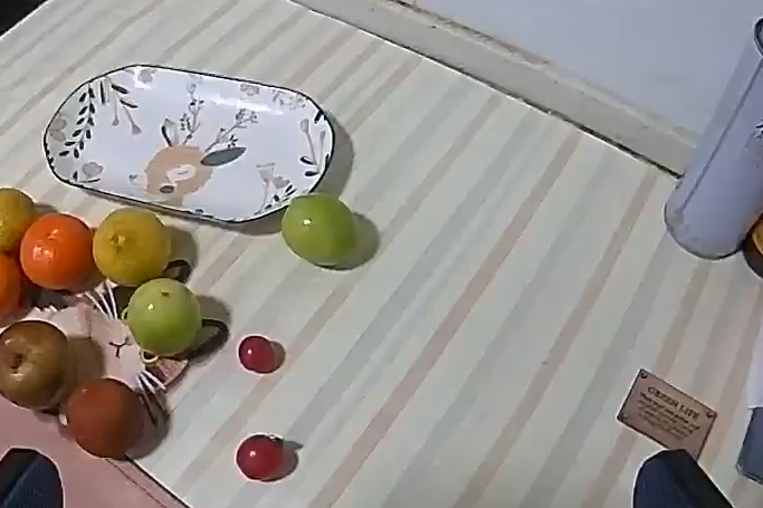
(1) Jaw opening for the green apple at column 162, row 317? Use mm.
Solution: 54
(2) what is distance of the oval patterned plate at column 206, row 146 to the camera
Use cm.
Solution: 61.0
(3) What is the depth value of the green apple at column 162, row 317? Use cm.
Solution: 47.4
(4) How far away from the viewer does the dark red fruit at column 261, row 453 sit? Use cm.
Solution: 44.5
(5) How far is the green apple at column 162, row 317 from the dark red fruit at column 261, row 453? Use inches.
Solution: 4.6
